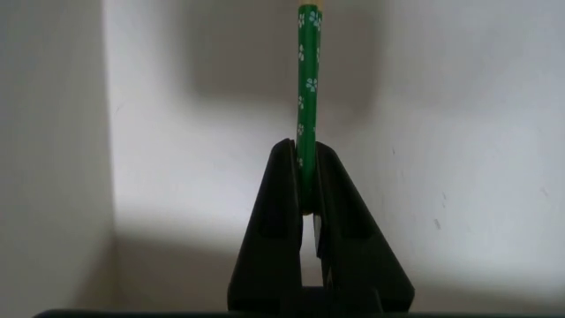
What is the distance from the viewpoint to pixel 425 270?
19.0cm

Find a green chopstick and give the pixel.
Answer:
[306,71]

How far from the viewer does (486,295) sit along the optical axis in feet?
0.651

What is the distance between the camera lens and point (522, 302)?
0.656ft

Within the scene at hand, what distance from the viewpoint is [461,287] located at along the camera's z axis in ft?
0.641

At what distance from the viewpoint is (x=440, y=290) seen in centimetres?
19.5

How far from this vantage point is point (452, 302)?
0.201 meters

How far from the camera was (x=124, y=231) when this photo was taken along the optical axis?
0.611 feet
